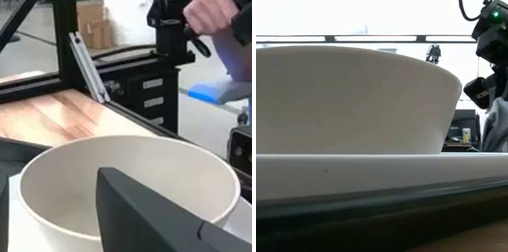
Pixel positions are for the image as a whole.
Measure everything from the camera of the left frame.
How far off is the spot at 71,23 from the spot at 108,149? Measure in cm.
about 44.6 cm
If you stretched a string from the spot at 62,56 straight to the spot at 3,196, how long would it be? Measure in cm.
about 75.8 cm
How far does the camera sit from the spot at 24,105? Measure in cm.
about 75.5 cm
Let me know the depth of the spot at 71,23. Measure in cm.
about 80.5 cm
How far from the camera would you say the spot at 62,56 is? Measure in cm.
about 82.1 cm
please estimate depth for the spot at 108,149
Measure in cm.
about 42.5 cm
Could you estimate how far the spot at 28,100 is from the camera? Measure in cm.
about 77.6 cm
